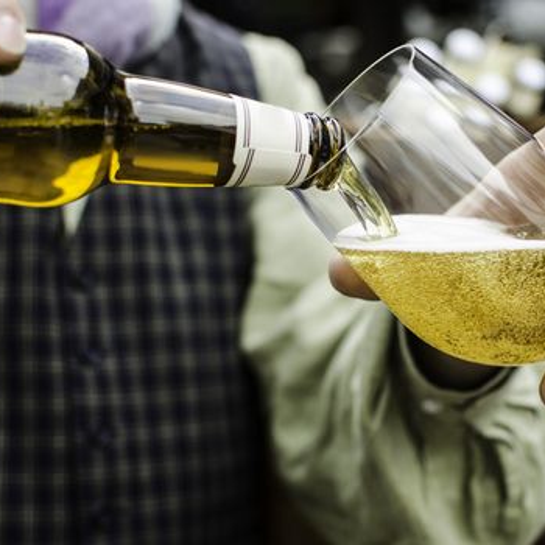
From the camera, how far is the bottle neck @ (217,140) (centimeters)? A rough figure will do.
44 cm
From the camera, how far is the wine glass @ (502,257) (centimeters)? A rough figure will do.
43 cm
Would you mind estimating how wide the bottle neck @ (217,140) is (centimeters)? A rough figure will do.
3 cm
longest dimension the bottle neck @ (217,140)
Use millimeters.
72 mm
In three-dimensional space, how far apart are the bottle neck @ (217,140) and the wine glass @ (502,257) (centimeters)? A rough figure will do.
10 cm
